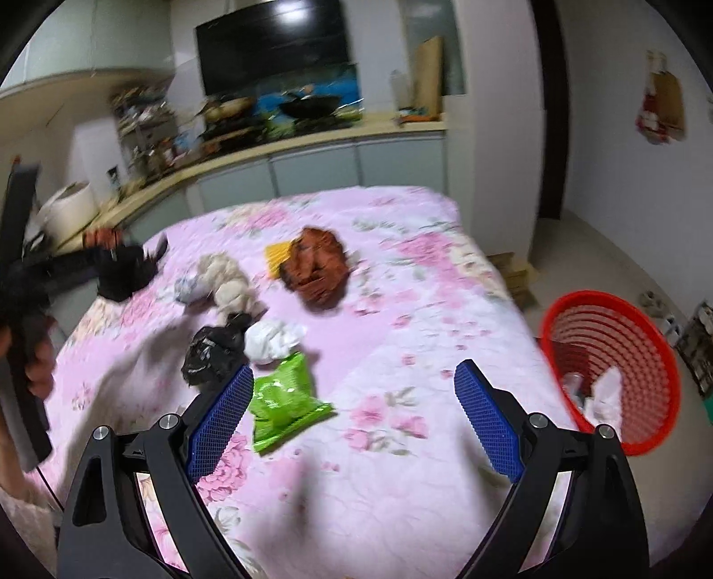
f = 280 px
Quick one: depth of the surface at (x=345, y=117)? (in cm)
Looks like 133.0cm.
how far away is the surface at (x=210, y=486) from the camera in this shot
(in cm)
Approximately 12.9cm.
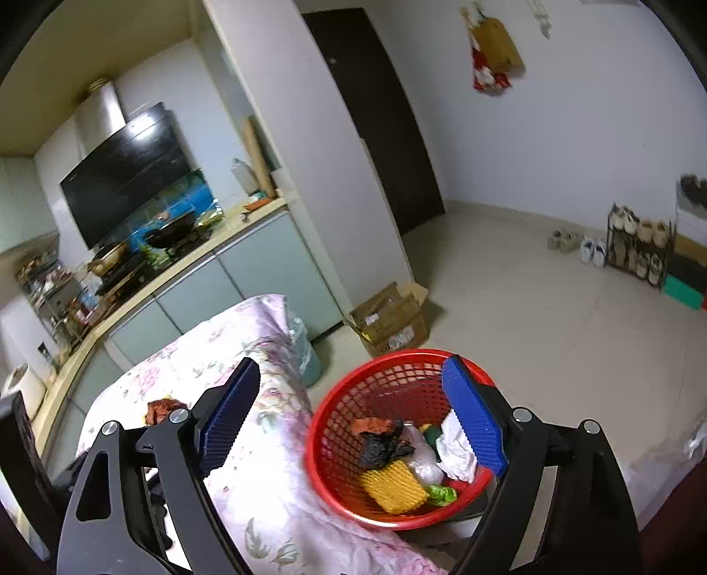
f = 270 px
Quick one: depth of the surface at (x=346, y=423)? (in cm)
Looks like 30.8cm.
how far away is the surface at (x=184, y=254) from the camera in this shot
(in cm)
Approximately 111.6cm.
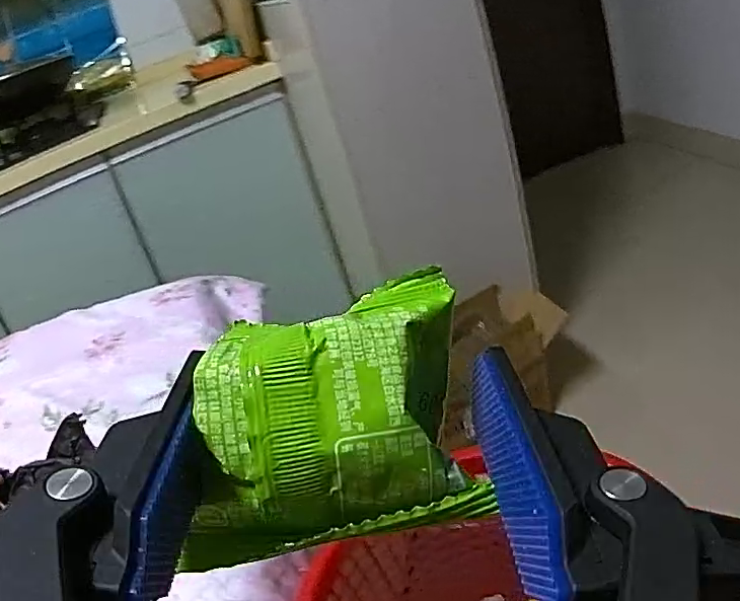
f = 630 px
Quick one: depth of the surface at (x=632, y=1)? (in cm)
Looks like 193.6cm.
how far away is the surface at (x=118, y=195) from the camera in this shot
(in cm)
Approximately 115.6cm.
